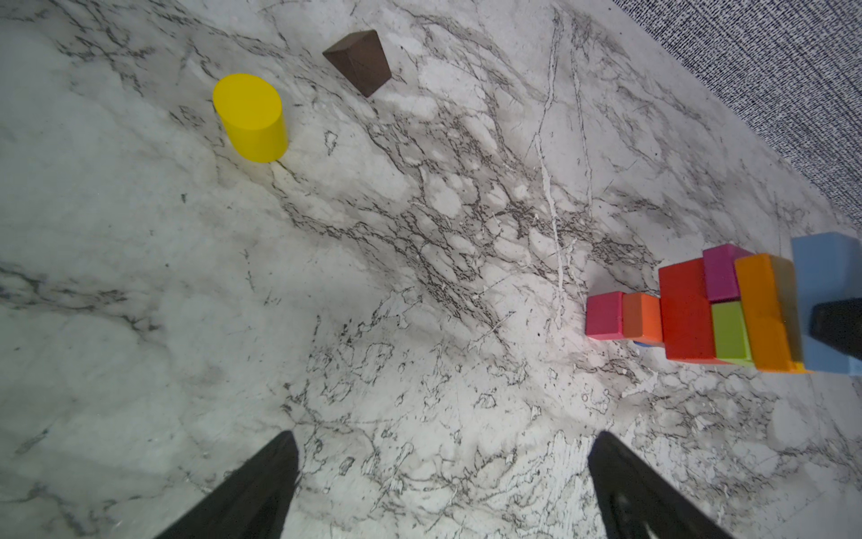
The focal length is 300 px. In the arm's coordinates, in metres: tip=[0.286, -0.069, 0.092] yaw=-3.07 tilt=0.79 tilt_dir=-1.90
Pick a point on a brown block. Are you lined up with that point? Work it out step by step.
Brown block: pixel (359, 61)
Where the gripper would land, going straight down: (383, 408)
Offset right in the image ≈ -0.029 m
Offset up in the image ≈ 0.204 m
Image right, in the arm's axes = (cos(yaw), sin(yaw)) = (cos(-3.07), sin(-3.07)) = (-0.997, -0.072)
Image up, in the arm's axes = (-sin(yaw), cos(yaw)) = (0.072, -0.997)
Move = offset right × image right + offset up × image up = -0.029 × (-0.997, -0.072) + 0.204 × (0.072, -0.997) = (0.044, -0.201) m
Goal = tip + move = (0.286, -0.069) + (0.044, -0.201) = (0.330, -0.270) m
Length of the move = √(0.044² + (-0.201)²) = 0.206 m
Lined up (within 0.02 m)? 0.206 ≥ 0.02, so no
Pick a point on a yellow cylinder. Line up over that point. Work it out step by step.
Yellow cylinder: pixel (249, 121)
Where the gripper would land, going straight down: (383, 408)
Offset right in the image ≈ -0.079 m
Offset up in the image ≈ 0.133 m
Image right, in the arm's axes = (cos(yaw), sin(yaw)) = (cos(-3.07), sin(-3.07)) = (-0.997, -0.072)
Image up, in the arm's axes = (-sin(yaw), cos(yaw)) = (0.072, -0.997)
Move = offset right × image right + offset up × image up = -0.079 × (-0.997, -0.072) + 0.133 × (0.072, -0.997) = (0.088, -0.127) m
Goal = tip + move = (0.286, -0.069) + (0.088, -0.127) = (0.374, -0.196) m
Length of the move = √(0.088² + (-0.127)²) = 0.155 m
Lined up already (within 0.02 m)? 0.155 ≥ 0.02, so no
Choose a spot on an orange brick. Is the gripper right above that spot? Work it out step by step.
Orange brick: pixel (764, 317)
Where the gripper would land, going straight down: (383, 408)
Offset right in the image ≈ 0.177 m
Offset up in the image ≈ 0.045 m
Image right, in the arm's axes = (cos(yaw), sin(yaw)) = (cos(-3.07), sin(-3.07)) = (-0.997, -0.072)
Image up, in the arm's axes = (-sin(yaw), cos(yaw)) = (0.072, -0.997)
Move = offset right × image right + offset up × image up = 0.177 × (-0.997, -0.072) + 0.045 × (0.072, -0.997) = (-0.173, -0.058) m
Goal = tip + move = (0.286, -0.069) + (-0.173, -0.058) = (0.113, -0.127) m
Length of the move = √((-0.173)² + (-0.058)²) = 0.182 m
Lined up (within 0.02 m)? 0.182 ≥ 0.02, so no
